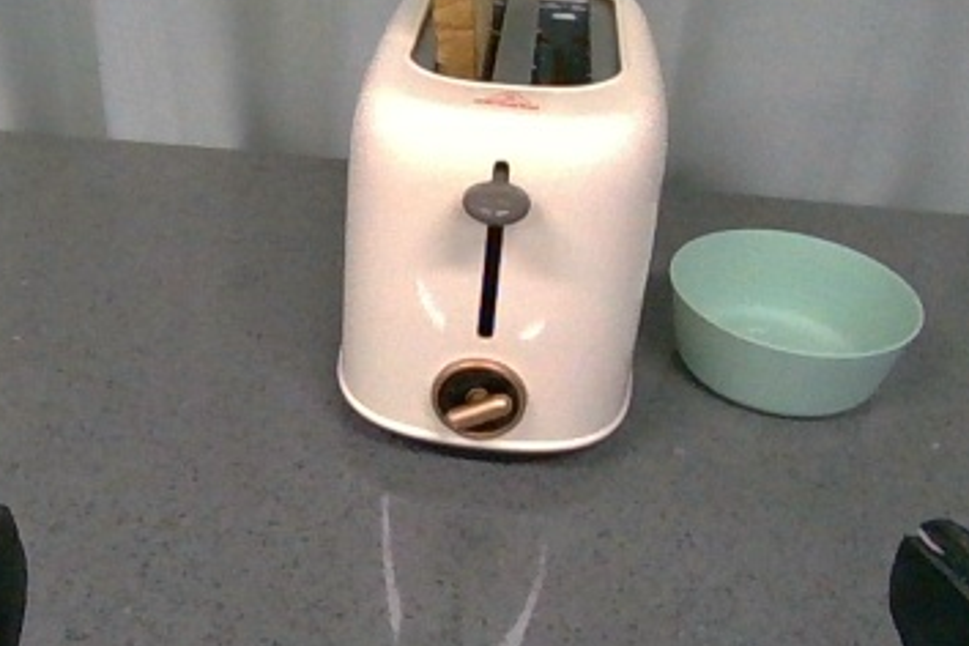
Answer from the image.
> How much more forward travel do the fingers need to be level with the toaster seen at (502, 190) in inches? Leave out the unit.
11.3
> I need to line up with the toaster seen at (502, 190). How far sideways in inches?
right 1.8
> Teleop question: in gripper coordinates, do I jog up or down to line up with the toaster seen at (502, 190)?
down
